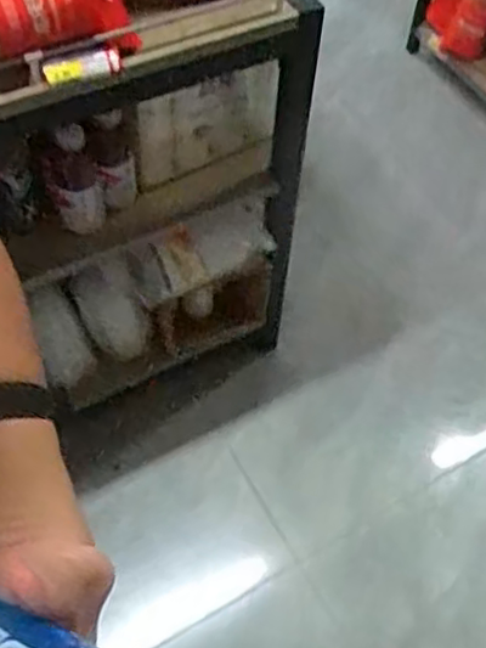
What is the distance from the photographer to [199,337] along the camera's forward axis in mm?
1567

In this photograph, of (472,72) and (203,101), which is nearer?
(203,101)

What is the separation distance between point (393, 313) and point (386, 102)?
2.150ft

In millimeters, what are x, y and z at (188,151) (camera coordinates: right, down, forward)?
(-89, -284, 1313)

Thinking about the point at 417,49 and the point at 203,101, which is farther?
the point at 417,49

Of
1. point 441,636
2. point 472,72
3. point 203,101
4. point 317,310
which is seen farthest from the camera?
point 472,72

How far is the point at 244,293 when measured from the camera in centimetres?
149.1

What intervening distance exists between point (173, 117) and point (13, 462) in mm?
923

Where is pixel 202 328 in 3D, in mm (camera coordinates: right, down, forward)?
(-78, 8, 1561)

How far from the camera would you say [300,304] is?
6.138 ft

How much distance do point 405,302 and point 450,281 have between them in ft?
0.405

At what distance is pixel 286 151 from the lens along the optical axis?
123.9 cm

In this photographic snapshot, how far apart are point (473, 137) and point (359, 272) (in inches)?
20.28

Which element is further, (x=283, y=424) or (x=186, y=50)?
(x=283, y=424)

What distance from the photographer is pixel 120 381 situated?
1516 mm

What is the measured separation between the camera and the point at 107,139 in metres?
1.098

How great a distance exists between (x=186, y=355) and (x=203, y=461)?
0.215m

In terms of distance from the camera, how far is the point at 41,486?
392mm

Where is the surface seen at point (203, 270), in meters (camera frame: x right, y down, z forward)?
(-0.069, -0.095, 1.423)

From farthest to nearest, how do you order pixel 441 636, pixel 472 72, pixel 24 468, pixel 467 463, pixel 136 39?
pixel 472 72 → pixel 467 463 → pixel 441 636 → pixel 136 39 → pixel 24 468

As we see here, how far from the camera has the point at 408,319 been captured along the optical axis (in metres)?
1.851

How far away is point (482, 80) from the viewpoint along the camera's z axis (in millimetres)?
2046

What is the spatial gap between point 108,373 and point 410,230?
0.880 m
